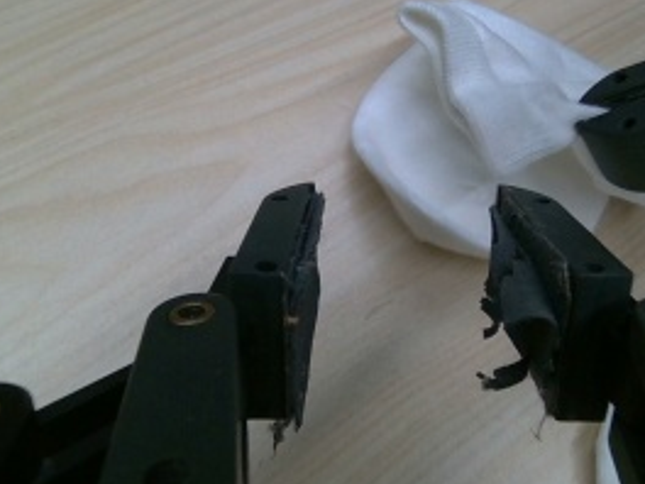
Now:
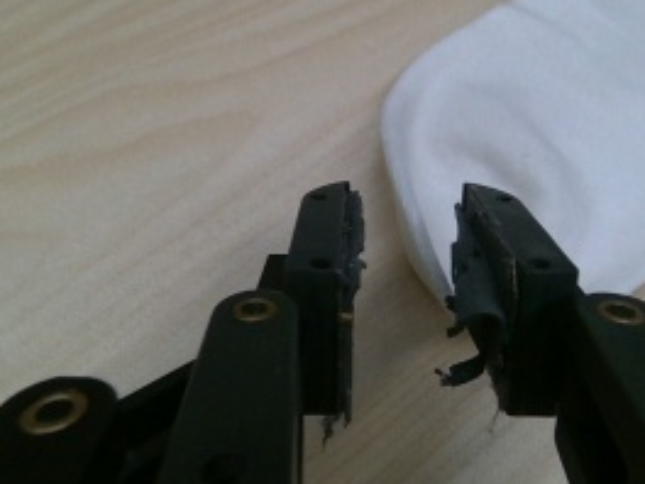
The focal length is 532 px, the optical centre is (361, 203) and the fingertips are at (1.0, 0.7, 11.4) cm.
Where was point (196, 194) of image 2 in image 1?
[185, 233]
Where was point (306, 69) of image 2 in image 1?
[288, 124]
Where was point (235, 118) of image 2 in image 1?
[223, 166]
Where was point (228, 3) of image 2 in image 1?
[220, 64]
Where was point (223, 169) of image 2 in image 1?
[211, 212]
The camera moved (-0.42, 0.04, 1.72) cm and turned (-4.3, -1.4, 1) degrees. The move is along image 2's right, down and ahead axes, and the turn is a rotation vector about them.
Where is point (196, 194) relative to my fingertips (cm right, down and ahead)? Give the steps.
Match in image 1: (185, 233)
Lens distortion: small
Without the rotation = (185, 233) rotated by (4.3, 1.4, -1) degrees = (200, 196)
Shift in x = 200 - 196 = 4 px, too small to triangulate
Depth by eye ≈ 13.1 cm
Right of the camera = (x - centre x) * depth / focal length = (196 - 361) * 13.1 / 532 = -4.1 cm
Down from the camera = (y - centre y) * depth / focal length = (194 - 203) * 13.1 / 532 = -0.2 cm
Offset = (right, down, depth) - fingertips = (-4.1, -0.2, 13.1) - (1.0, 0.7, 11.4) = (-5.1, -0.9, 1.7) cm
Between the fingers? no
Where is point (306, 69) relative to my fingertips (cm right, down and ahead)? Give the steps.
Match in image 1: (288, 124)
Lens distortion: small
Without the rotation = (288, 124) rotated by (4.3, 1.4, -1) degrees = (299, 84)
Shift in y = 84 - 69 = 15 px
Pixels from centre = 84 - 203 = -119 px
Depth = (focal length * move down - pixels from centre * move ahead) / shift = (532 * 0.04 - (-119) * 1.72) / 15 = (21.28 - (-204.68)) / 15 = 225.96 / 15 = 15.1 cm
Right of the camera = (x - centre x) * depth / focal length = (306 - 361) * 15.1 / 532 = -1.6 cm
Down from the camera = (y - centre y) * depth / focal length = (69 - 203) * 15.1 / 532 = -3.8 cm
Offset = (right, down, depth) - fingertips = (-1.6, -3.8, 15.1) - (1.0, 0.7, 11.4) = (-2.6, -4.5, 3.7) cm
Between the fingers? no
